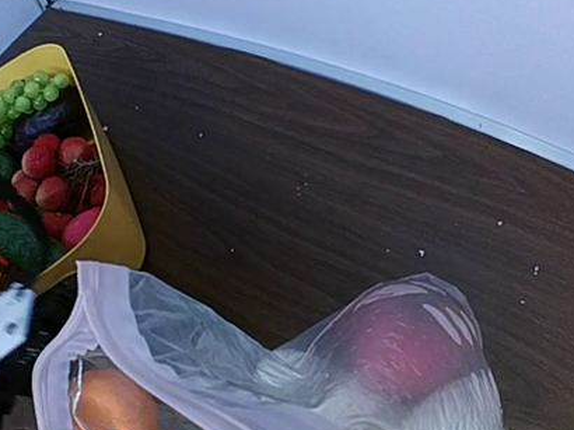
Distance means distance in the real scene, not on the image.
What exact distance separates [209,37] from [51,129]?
253 millimetres

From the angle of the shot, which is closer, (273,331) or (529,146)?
(273,331)

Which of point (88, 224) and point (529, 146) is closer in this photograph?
point (88, 224)

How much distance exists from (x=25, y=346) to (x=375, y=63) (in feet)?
1.54

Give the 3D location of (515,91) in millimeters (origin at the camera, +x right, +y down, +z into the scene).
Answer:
(240, -131, 449)

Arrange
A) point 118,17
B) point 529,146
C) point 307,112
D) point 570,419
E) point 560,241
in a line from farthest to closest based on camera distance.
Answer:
1. point 118,17
2. point 307,112
3. point 529,146
4. point 560,241
5. point 570,419

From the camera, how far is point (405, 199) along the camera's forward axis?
0.46 m

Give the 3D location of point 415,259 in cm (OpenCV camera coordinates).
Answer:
(11.9, 4.2, 43.0)

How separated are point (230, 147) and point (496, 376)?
36.0 centimetres

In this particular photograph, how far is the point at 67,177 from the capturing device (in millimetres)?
461

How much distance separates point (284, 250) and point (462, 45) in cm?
27.5

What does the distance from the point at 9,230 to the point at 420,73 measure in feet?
1.51

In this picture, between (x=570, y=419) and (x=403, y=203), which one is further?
(x=403, y=203)

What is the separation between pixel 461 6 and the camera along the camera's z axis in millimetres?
405

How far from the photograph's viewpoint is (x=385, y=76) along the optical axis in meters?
0.54

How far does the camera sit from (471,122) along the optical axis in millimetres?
494

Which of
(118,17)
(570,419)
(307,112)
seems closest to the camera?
(570,419)

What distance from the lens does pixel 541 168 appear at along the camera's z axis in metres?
0.45

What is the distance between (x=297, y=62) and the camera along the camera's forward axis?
57.5cm

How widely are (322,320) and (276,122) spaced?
0.766 ft

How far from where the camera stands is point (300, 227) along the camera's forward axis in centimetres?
46.4

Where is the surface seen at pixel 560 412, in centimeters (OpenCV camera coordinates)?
(23.5, 17.2, 33.9)

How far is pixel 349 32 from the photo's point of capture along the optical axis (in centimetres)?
51.5
